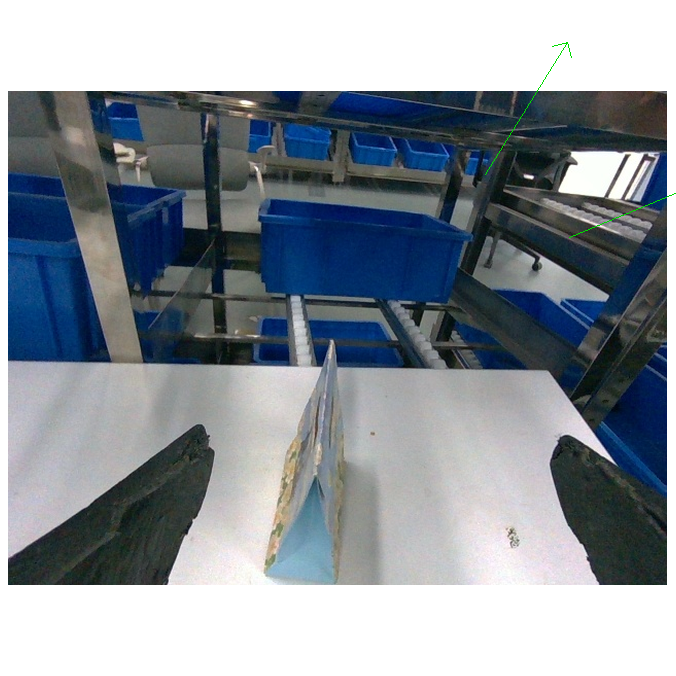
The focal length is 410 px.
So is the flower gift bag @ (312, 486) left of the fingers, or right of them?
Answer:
left
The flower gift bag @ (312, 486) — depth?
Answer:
0.237 m
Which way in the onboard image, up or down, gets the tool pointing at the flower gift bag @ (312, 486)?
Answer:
down
